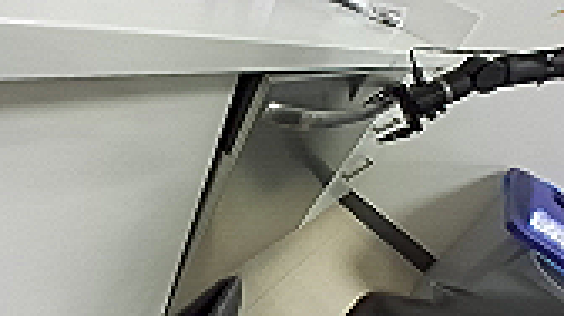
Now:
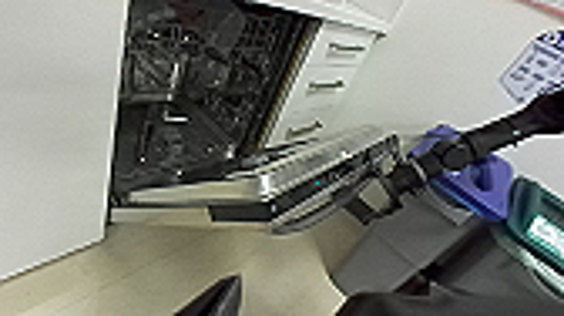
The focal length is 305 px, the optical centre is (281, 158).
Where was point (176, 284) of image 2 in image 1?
hidden
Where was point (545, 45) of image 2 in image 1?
out of view
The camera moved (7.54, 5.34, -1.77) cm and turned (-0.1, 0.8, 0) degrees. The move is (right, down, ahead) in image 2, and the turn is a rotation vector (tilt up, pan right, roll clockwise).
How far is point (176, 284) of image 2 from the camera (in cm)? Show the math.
In image 1: hidden, so can't triangulate
Estimated depth ≈ 102.5 cm
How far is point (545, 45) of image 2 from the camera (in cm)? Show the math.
In image 1: out of view, so can't triangulate
Estimated depth ≈ 106.1 cm
